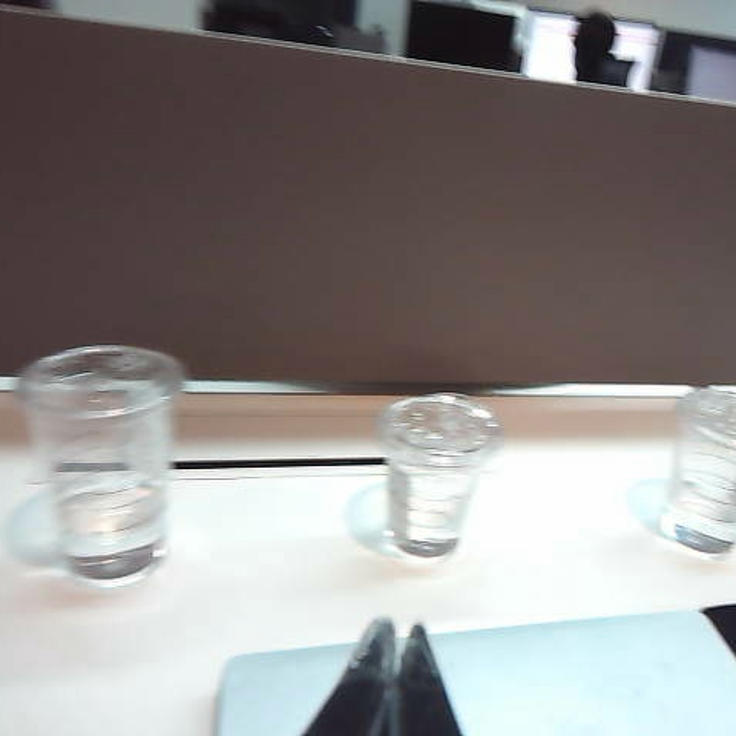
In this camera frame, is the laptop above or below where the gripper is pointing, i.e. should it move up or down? down
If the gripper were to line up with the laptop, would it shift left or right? right
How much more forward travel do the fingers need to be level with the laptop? 22.6 centimetres
